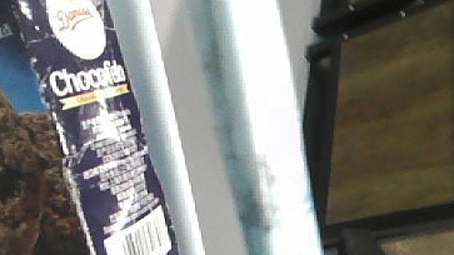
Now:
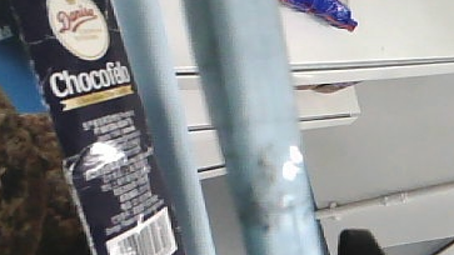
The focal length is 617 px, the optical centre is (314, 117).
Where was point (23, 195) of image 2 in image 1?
[19, 194]
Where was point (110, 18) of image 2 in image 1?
[106, 17]
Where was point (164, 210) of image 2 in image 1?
[159, 209]
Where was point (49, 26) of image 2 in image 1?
[49, 25]
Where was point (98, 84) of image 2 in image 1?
[96, 83]
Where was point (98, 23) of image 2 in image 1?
[95, 22]
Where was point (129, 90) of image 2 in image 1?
[125, 89]
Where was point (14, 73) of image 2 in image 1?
[13, 71]
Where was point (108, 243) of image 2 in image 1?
[106, 241]
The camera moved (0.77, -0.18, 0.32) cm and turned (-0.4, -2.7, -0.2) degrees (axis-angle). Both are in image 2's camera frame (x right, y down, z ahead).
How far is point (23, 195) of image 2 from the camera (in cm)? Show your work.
Match in image 1: (19, 194)
Lens distortion: small
With the camera's turn undone = (19, 194) rotated by (0.4, 2.7, 0.2) degrees = (54, 187)
Shift in x = 54 - 23 = 31 px
Pixels from centre = 54 - 314 = -260 px
Depth = (focal length · move right - pixels from centre · move ahead) / shift = (617 · 0.77 - (-260) · 0.32) / 31 = (475.09 - (-83.2)) / 31 = 558.29 / 31 = 18.0 cm
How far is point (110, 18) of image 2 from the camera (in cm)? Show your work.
Match in image 1: (106, 17)
Lens distortion: small
With the camera's turn undone = (106, 17) rotated by (0.4, 2.7, 0.2) degrees = (138, 13)
Shift in x = 138 - 110 = 28 px
Pixels from centre = 138 - 314 = -176 px
Depth = (focal length · move right - pixels from centre · move ahead) / shift = (617 · 0.77 - (-176) · 0.32) / 28 = (475.09 - (-56.32)) / 28 = 531.41 / 28 = 19.0 cm
